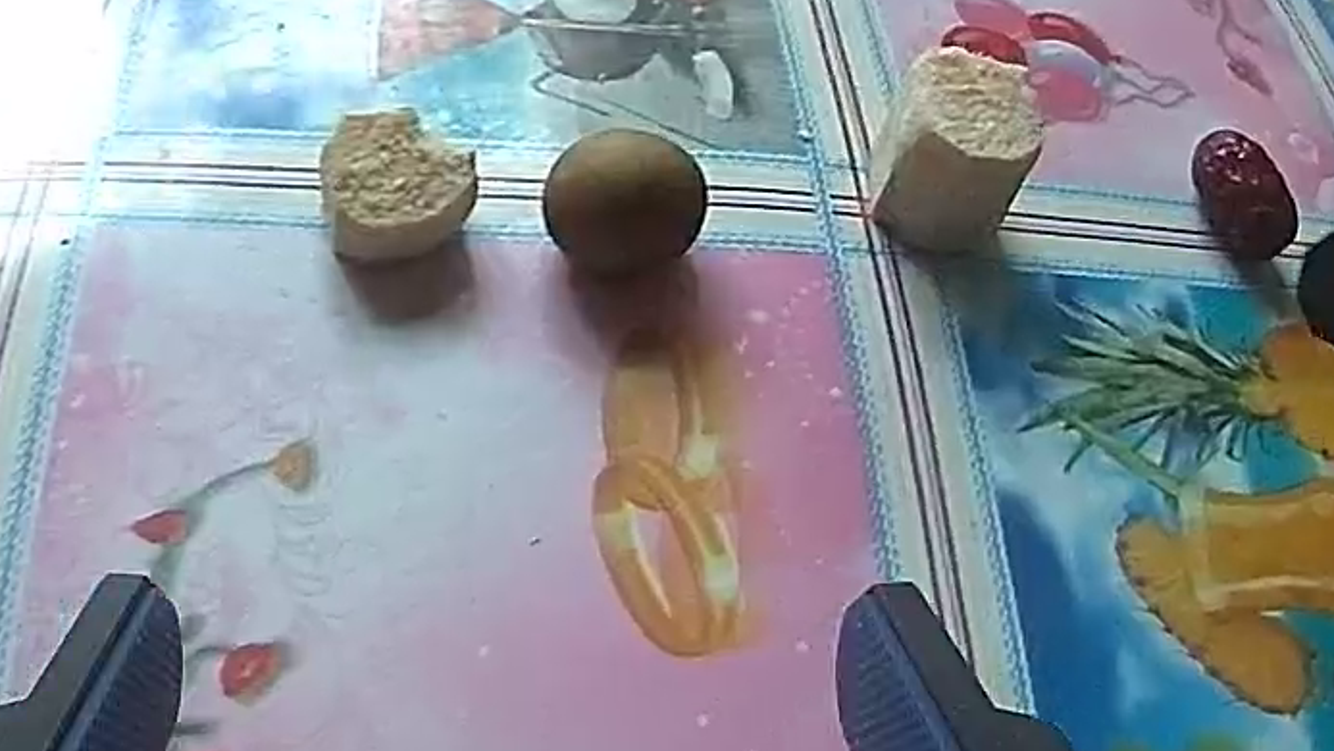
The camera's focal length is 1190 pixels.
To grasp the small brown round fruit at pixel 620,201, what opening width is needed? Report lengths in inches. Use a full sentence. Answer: A gripper closing on the small brown round fruit at pixel 620,201 needs an opening of about 1.0 in.
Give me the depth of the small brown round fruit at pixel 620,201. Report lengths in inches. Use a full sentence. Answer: From where the picture was taken, the small brown round fruit at pixel 620,201 is about 7.3 in away.
